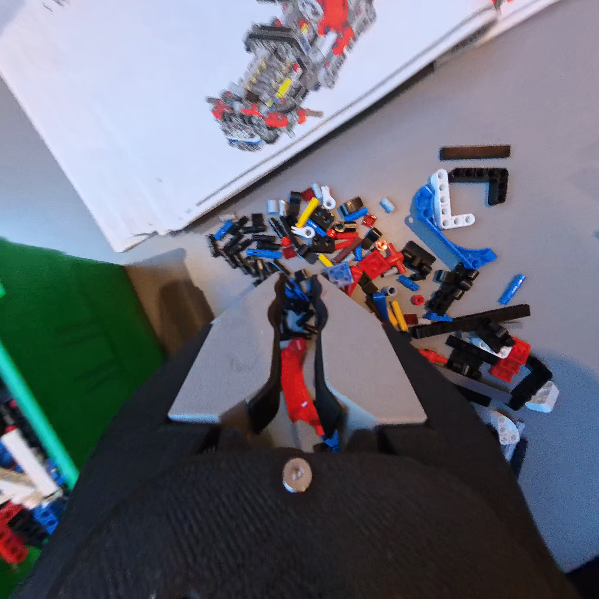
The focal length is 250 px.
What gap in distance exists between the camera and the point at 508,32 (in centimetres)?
16.8

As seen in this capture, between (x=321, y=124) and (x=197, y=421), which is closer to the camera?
(x=197, y=421)

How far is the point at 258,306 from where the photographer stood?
105 millimetres

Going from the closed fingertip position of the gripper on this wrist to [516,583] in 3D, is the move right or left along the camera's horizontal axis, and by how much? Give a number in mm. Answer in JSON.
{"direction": "right", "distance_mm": 33}

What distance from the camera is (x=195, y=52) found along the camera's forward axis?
15.4 cm

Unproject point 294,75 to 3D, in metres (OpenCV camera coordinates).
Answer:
(-0.003, -0.136, 0.153)

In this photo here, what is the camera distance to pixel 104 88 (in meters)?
0.160

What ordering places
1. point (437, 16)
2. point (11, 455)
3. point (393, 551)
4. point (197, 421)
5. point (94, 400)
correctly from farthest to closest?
point (11, 455) → point (437, 16) → point (94, 400) → point (197, 421) → point (393, 551)

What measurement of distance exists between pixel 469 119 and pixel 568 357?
0.195m

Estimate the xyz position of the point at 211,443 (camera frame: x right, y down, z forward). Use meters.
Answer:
(-0.021, 0.035, 0.061)

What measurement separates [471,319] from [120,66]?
11.34 inches

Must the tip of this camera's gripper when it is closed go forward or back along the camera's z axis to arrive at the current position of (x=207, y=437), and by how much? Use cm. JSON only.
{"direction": "back", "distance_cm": 9.2}

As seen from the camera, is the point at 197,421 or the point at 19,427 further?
the point at 19,427

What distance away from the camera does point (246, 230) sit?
6.93 inches

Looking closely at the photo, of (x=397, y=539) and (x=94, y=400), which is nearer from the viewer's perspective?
(x=397, y=539)

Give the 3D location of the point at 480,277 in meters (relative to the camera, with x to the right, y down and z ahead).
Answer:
(0.135, -0.017, 0.188)

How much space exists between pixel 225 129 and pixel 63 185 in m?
0.121

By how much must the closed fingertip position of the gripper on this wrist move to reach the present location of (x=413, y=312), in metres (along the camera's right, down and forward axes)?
(0.086, 0.025, 0.037)

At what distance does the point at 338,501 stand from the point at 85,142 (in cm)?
23.7

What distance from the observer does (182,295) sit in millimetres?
184

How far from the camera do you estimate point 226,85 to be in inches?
6.14

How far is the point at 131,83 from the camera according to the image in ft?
0.522

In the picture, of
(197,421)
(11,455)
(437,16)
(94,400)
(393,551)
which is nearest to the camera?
(393,551)

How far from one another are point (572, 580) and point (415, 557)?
0.349 meters

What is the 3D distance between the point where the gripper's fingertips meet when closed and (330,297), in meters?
0.046

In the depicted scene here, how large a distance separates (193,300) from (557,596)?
0.193 meters

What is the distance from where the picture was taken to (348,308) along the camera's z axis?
0.103 m
